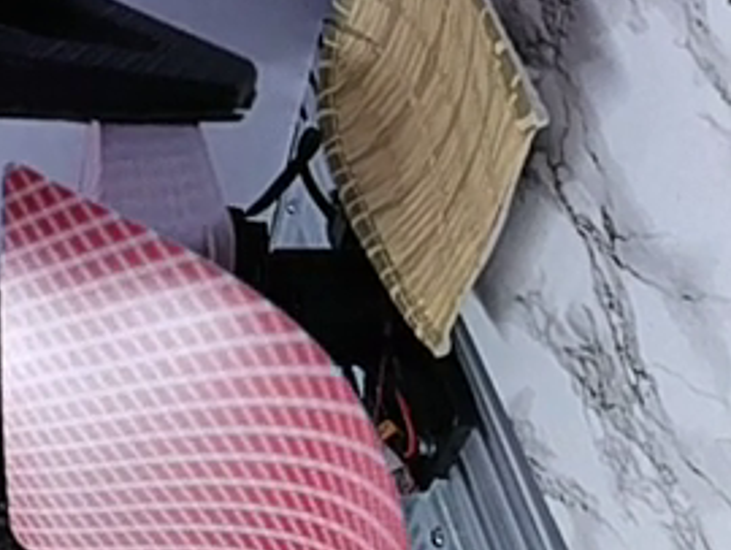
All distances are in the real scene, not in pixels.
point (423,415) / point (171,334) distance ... 35.8 centimeters
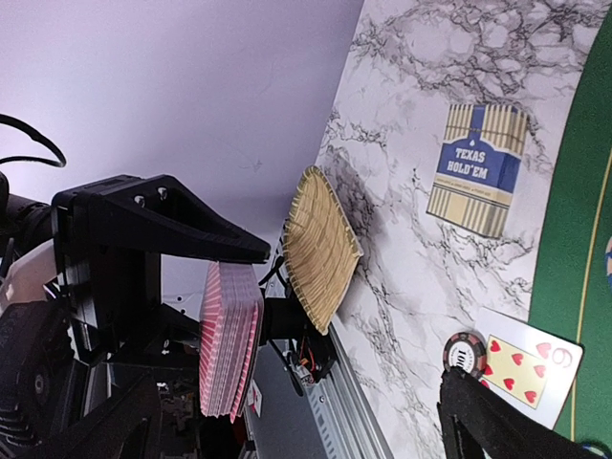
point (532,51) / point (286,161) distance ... 45.3 centimeters
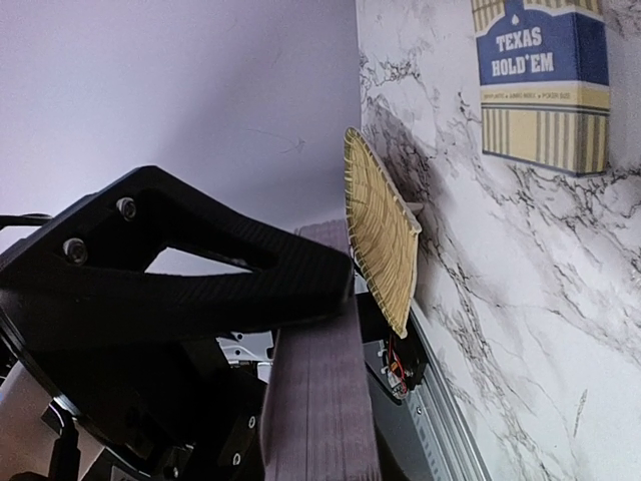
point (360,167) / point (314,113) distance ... 15.5 centimeters
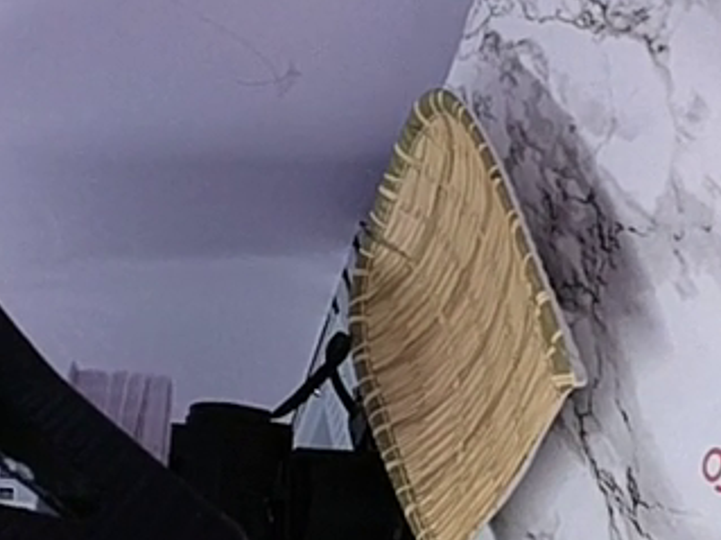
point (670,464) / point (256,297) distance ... 40.8 centimeters
